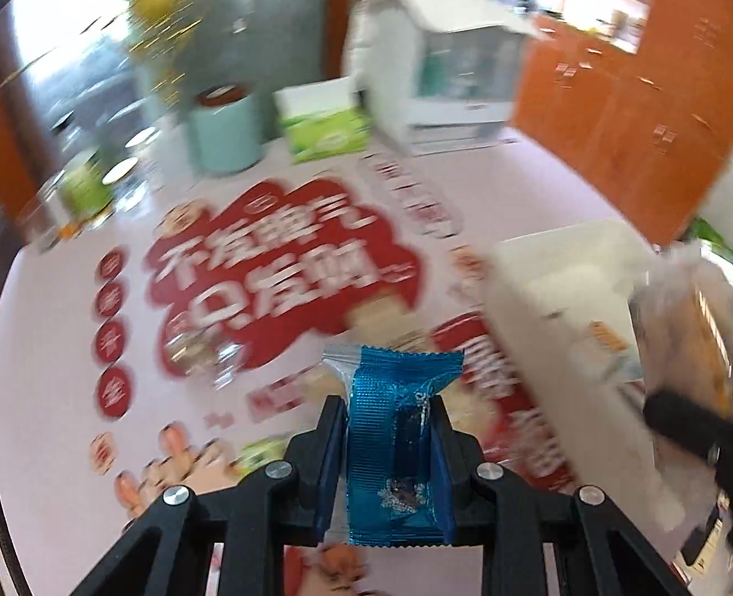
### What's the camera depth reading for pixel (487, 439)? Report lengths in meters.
About 0.244 m

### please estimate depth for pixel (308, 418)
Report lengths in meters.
About 0.282 m

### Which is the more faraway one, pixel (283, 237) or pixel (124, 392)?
Pixel (283, 237)

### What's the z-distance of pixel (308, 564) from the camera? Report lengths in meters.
About 0.205 m

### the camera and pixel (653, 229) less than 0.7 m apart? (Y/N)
N

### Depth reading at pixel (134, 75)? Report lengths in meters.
About 0.371 m

